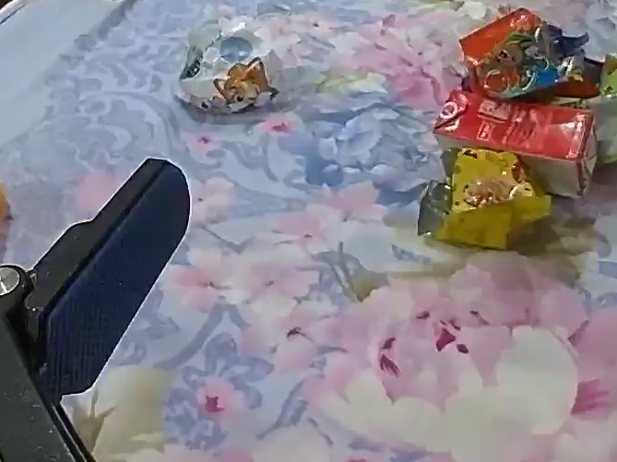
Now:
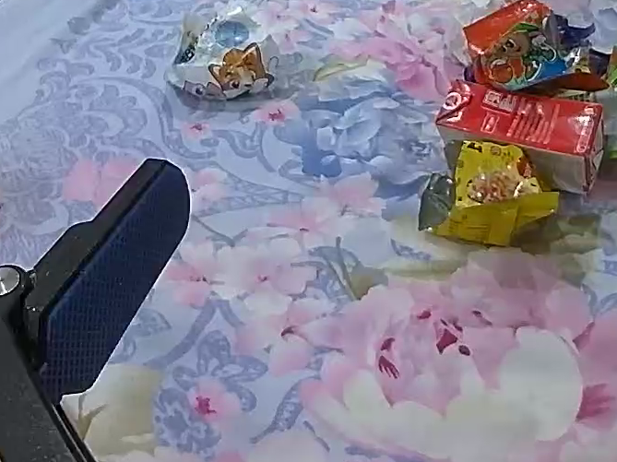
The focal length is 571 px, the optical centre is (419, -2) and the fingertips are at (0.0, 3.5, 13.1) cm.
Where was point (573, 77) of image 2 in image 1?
[566, 85]
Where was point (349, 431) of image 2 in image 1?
[352, 426]
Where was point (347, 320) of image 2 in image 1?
[349, 321]
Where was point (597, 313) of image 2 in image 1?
[591, 312]
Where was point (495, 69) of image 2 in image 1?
[490, 79]
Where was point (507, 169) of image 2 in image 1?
[502, 174]
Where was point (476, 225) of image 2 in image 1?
[473, 228]
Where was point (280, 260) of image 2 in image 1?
[285, 265]
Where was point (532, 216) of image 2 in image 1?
[527, 219]
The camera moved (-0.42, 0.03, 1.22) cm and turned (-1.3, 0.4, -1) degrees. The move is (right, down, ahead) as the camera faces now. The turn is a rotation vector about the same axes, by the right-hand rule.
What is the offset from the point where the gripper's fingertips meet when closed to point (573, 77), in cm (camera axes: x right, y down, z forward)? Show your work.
In image 1: (566, 85)
Lens distortion: small
With the camera's turn undone = (566, 85) rotated by (1.3, -0.4, 1) degrees = (560, 74)
Parallax in x = 560 - 573 = -13 px
Pixels from centre = 560 - 419 = 141 px
Depth = (focal length · move right - pixels from centre · move ahead) / parallax = (571 · (-0.42) - 141 · 1.22) / (-13) = (-239.82 - 172.02) / (-13) = -411.84 / (-13) = 31.7 cm
Right of the camera ≈ 8.8 cm
Down from the camera ≈ 4.6 cm
From the fingertips = (right, down, depth) - fingertips = (8.8, 4.6, 31.7) - (0.0, 3.5, 13.1) = (8.8, 1.1, 18.6) cm
Would the fingertips close on that exact spot? no
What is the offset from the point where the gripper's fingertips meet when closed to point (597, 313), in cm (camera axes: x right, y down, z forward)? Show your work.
In image 1: (591, 312)
Lens distortion: too large to triangulate
Depth ≈ 22.4 cm
Right of the camera ≈ 8.2 cm
Down from the camera ≈ 14.5 cm
From the fingertips = (right, down, depth) - fingertips = (8.2, 14.5, 22.4) - (0.0, 3.5, 13.1) = (8.2, 11.0, 9.3) cm
Would the fingertips close on that exact spot? no
